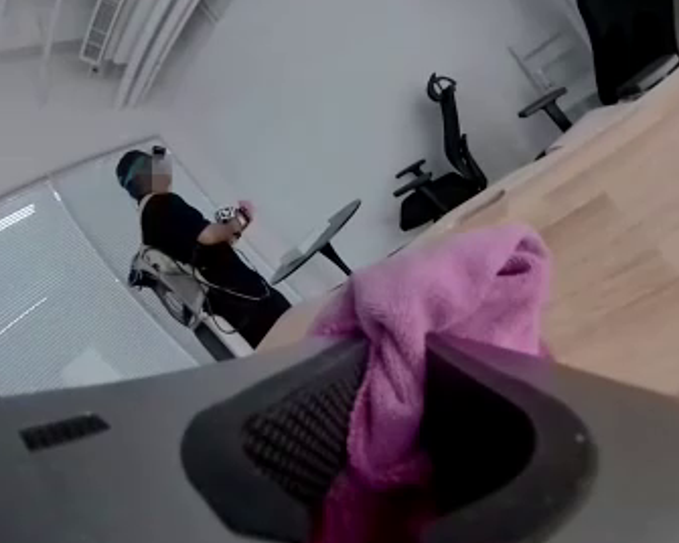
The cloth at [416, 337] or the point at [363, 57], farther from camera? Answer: The point at [363, 57].
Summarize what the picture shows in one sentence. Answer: A gripper holds a pink cloth in a bright room where a person wearing equipment stands near a small table and office chairs.
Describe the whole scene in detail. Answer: The view is tilted, with a pink cloth held at the dark gripper in the foreground. Behind it, a person in dark clothes stands near windows with blinds, wearing gear with cables and holding a device. A small round-topped table and black office chairs stand by a pale wall, and the floor looks like light wood.
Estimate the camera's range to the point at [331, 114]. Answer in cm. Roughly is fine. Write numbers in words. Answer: Two hundred two centimetres.
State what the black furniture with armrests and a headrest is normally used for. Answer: It is normally used for sitting on, such as when working at a desk.
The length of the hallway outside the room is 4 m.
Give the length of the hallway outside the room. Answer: The hallway outside the room is 4 m long.
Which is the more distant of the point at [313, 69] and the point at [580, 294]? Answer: The point at [313, 69].
